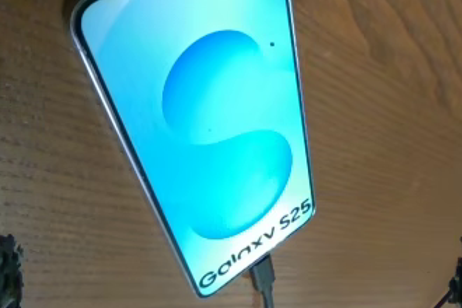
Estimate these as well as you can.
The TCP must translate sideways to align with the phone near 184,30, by 0.014 m to the left.
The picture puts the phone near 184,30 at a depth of 0.134 m.
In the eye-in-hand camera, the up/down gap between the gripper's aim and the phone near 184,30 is 0.034 m up.
